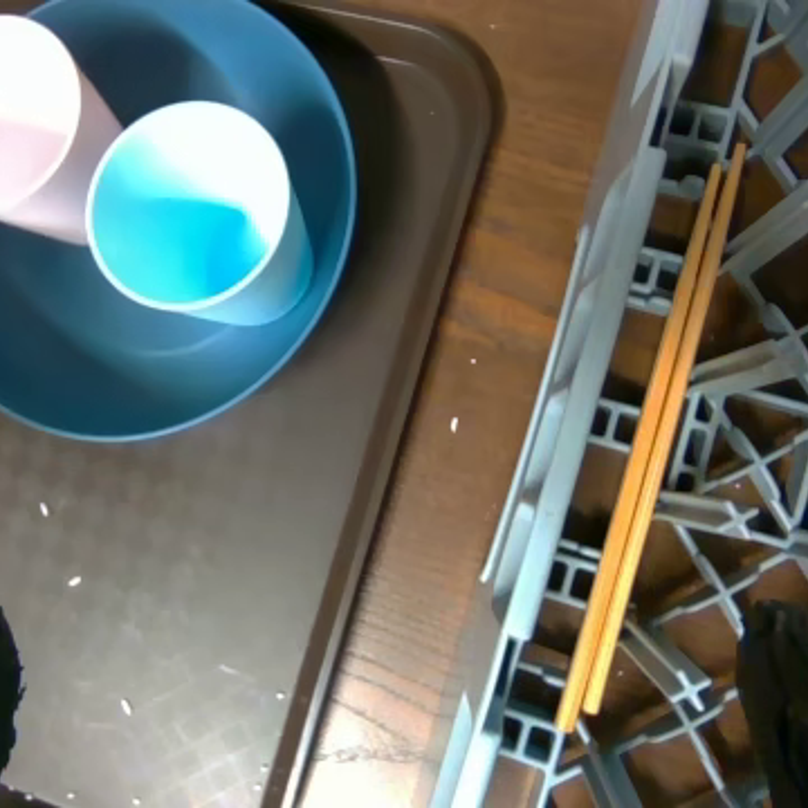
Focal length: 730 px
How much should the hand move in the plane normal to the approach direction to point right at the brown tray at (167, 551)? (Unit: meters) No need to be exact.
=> The gripper should go 0.09 meters left and 0.13 meters down.
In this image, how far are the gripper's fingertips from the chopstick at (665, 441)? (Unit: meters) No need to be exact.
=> About 0.17 meters straight-line.
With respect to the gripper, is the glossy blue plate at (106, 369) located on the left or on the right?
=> I'm going with left.
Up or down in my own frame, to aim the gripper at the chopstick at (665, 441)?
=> To aim directly at the chopstick at (665, 441), the end effector must shift, in its own frame, down.
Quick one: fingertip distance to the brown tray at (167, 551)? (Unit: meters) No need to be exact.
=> I'd put it at 0.26 meters.
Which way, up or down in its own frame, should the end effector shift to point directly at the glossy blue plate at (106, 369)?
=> The gripper should go down.
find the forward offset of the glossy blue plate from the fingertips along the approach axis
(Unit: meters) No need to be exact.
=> Something like 0.25 meters.
